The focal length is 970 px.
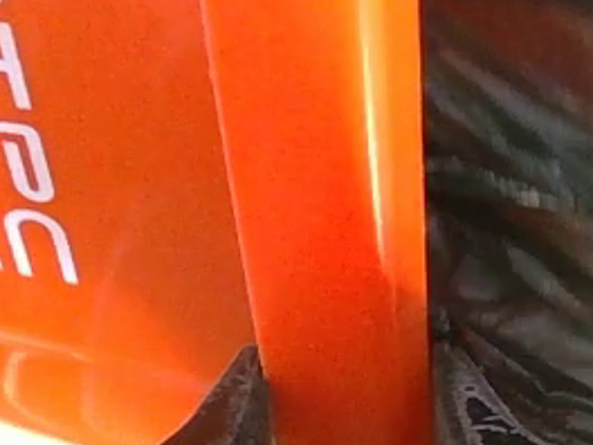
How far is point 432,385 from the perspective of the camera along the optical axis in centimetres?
12.9

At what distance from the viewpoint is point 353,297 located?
0.397ft

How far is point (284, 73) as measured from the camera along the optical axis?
11.1 centimetres

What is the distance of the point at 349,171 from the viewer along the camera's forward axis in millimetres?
113

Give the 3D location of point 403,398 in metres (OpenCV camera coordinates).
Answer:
(0.015, 0.024, 0.129)

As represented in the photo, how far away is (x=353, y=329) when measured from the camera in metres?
0.123

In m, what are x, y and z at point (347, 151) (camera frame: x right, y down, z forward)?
(0.006, -0.008, 0.112)

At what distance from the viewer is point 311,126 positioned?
11.3 centimetres

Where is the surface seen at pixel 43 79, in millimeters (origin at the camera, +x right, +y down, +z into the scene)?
(-41, -23, 163)

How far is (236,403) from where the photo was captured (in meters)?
0.115

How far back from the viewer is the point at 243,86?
0.372ft

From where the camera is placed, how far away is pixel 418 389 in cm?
13.1
